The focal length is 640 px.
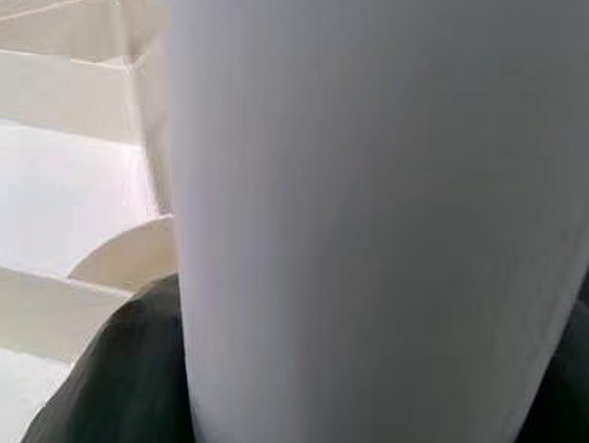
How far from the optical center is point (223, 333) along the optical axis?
0.177 feet

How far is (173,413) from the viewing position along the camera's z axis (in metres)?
0.06

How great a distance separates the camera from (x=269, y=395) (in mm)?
54

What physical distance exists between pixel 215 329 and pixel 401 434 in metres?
0.02

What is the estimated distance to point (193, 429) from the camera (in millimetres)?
63

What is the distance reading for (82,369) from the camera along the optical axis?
0.209 ft

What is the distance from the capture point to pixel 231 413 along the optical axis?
57mm

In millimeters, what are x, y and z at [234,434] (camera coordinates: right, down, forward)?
(-5, 19, 57)

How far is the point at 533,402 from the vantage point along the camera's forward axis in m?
0.06

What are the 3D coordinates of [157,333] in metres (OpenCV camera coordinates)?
(-0.014, 0.012, 0.066)

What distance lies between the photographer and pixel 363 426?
0.05 m
